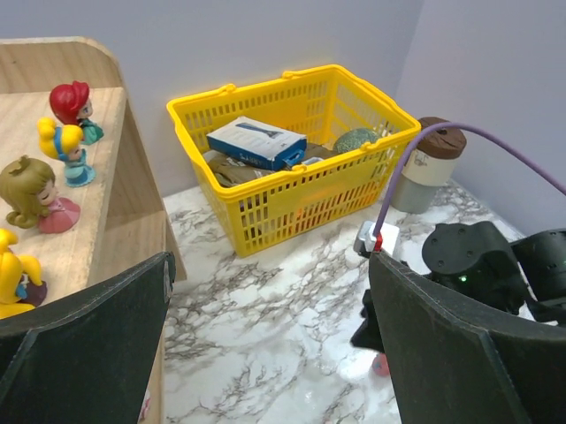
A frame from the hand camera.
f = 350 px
How far must the end effector move forward until its tips are level with the yellow-haired toy at <22, 287> in cm? Return JSON.
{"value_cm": 1.7}
How far is the red-haired toy at <69, 102> from where the fingertips are in cm? Return JSON.
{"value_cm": 26.4}
How far do the fingertips need to slide left or right to match up with the yellow-haired toy at <22, 287> in cm? Return JSON. Positive means right.
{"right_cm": -15.0}
